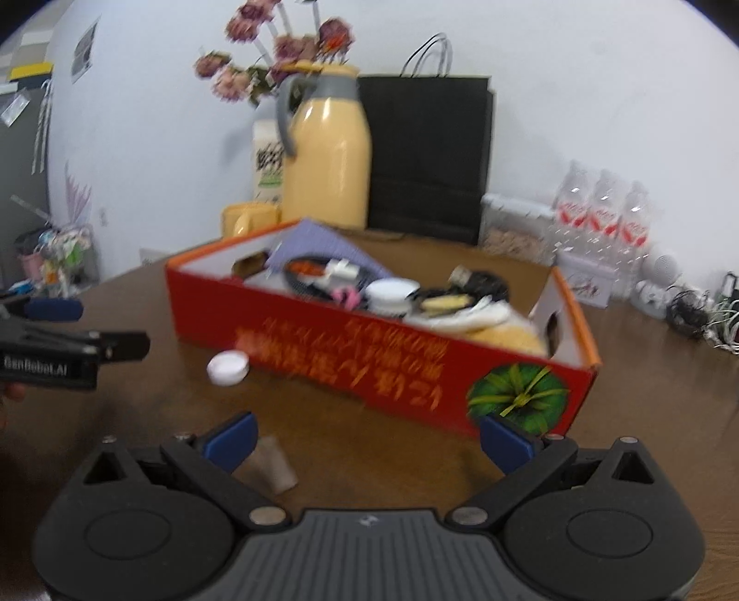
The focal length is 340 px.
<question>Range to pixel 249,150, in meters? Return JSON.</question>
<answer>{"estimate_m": 0.77}</answer>
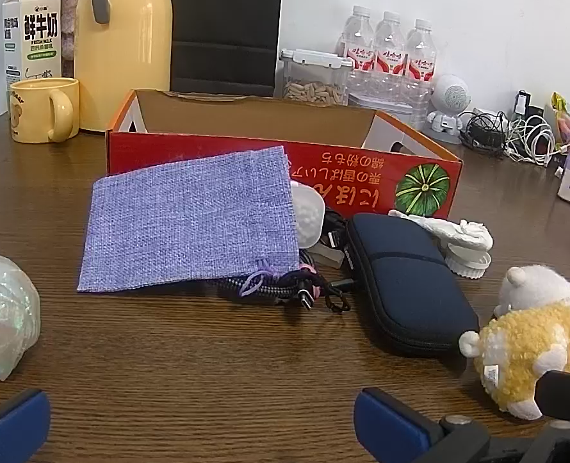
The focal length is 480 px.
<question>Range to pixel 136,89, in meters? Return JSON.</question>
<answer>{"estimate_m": 0.57}</answer>
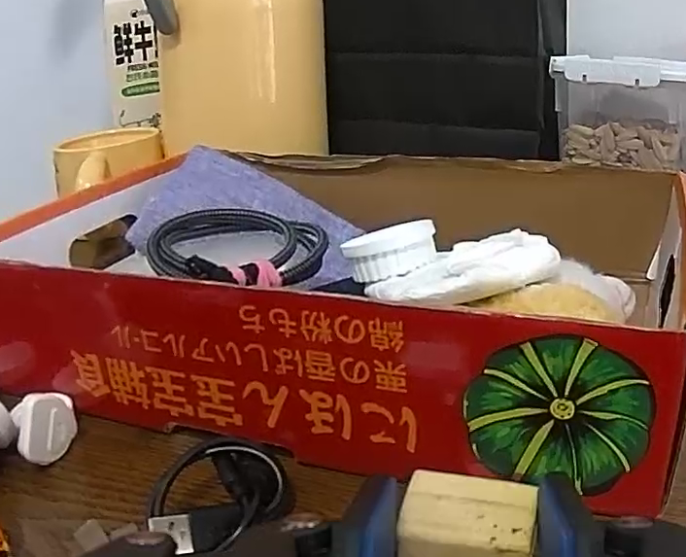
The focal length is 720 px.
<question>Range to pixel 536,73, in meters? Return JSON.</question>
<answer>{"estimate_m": 0.56}</answer>
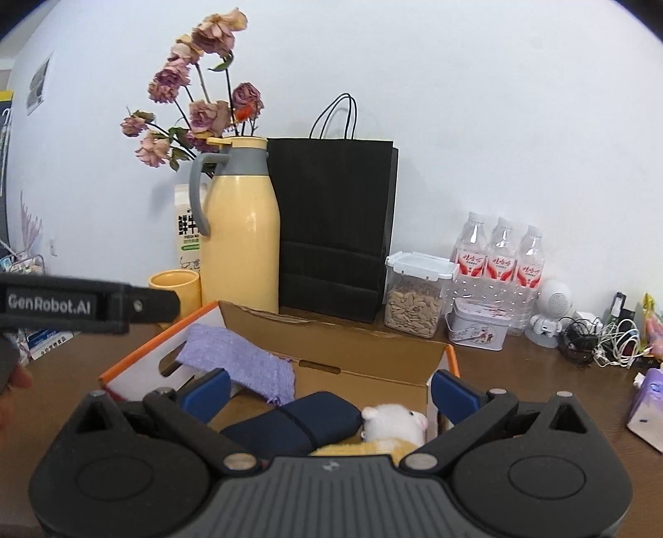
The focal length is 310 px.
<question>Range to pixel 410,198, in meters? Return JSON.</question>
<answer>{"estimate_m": 0.59}</answer>
